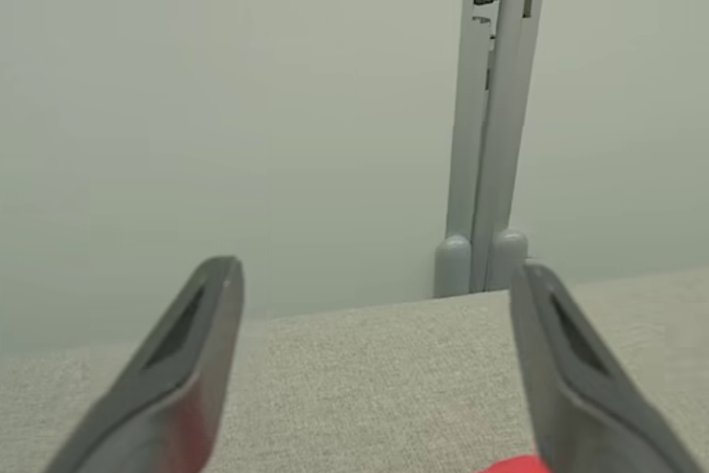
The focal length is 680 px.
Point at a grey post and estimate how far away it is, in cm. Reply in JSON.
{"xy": [510, 35], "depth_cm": 61.0}
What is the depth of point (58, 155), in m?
0.57
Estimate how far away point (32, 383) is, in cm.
33.4
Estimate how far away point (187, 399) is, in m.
0.08
